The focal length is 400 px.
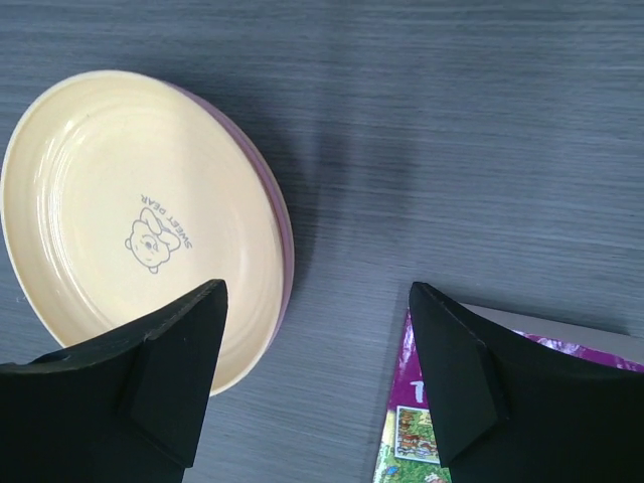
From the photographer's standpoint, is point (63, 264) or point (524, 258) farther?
point (63, 264)

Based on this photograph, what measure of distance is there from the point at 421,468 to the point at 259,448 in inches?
4.89

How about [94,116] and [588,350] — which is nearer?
[588,350]

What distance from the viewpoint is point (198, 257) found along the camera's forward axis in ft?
0.827

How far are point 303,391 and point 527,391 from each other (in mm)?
235

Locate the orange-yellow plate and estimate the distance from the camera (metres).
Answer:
(141, 221), 0.256 metres

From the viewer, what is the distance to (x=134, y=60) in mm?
248

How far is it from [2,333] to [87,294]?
125 mm

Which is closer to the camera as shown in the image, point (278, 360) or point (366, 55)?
point (366, 55)

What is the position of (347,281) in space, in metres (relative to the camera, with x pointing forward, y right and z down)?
(0.253, 0.015, 0.026)

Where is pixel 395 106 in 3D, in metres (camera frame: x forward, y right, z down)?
(0.221, 0.041, -0.076)

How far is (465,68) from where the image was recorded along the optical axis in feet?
0.687

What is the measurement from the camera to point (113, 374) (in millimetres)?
70

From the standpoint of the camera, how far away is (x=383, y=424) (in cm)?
27.2

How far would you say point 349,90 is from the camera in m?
0.225

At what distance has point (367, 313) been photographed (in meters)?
0.255

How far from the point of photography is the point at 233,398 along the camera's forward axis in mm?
295

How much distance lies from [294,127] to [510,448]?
203 mm
